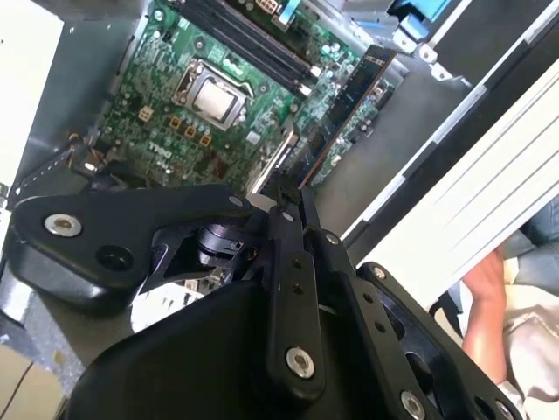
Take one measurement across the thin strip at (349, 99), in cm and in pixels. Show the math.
True size: about 6.7 cm
Opposite edges: (293, 179), (385, 48)
Size in the image = sqrt((385 - 293)^2 + (179 - 48)^2) = 160 px
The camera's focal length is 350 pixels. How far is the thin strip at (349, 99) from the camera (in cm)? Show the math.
Distance from the camera = focal length * true size / size in the image = 350 * 6.7 / 160 = 14.7 cm
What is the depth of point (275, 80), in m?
0.357
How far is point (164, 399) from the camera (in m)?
0.054
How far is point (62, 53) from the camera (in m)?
0.220
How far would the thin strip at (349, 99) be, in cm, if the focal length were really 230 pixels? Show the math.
Distance from the camera = focal length * true size / size in the image = 230 * 6.7 / 160 = 9.6 cm
